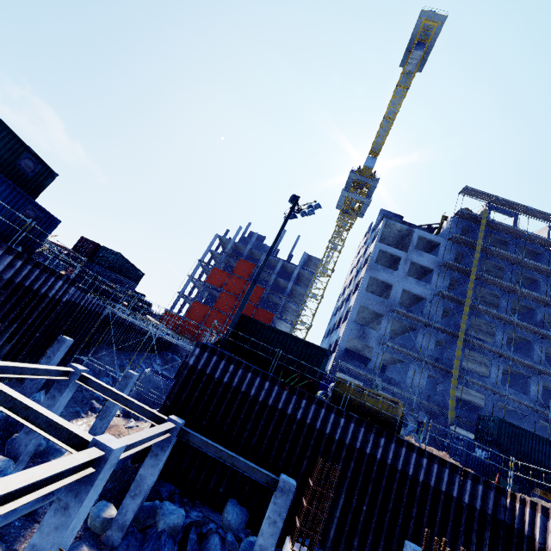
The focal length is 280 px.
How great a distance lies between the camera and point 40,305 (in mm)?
14094

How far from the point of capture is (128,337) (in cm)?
3022

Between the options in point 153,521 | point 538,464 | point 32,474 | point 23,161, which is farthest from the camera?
point 538,464

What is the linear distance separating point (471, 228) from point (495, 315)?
11.8 m

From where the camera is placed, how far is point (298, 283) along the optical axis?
6775 cm

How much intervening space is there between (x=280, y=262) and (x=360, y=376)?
35145mm

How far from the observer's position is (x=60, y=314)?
20516 mm

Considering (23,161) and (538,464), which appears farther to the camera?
(538,464)

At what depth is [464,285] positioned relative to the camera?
32.8 meters

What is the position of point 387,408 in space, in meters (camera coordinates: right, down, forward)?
(5.94, 7.03, 14.57)

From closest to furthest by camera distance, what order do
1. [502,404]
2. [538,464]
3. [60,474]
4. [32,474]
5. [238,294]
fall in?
[32,474] < [60,474] < [538,464] < [502,404] < [238,294]

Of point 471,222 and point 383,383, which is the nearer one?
point 383,383

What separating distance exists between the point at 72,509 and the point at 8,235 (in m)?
13.8

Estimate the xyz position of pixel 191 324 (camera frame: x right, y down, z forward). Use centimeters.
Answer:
(-1616, 936, 5303)

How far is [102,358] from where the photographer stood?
25781 millimetres

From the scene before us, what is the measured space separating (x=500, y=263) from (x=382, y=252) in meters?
14.0

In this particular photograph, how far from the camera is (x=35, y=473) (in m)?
4.67

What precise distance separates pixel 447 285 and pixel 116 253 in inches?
1524

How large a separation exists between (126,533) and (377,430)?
431 inches

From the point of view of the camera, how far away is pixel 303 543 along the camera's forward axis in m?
6.18

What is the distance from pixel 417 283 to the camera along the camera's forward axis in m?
32.9

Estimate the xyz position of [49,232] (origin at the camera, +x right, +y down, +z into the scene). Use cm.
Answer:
(-1284, -242, 1566)

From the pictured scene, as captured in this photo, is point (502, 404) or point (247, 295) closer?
point (247, 295)
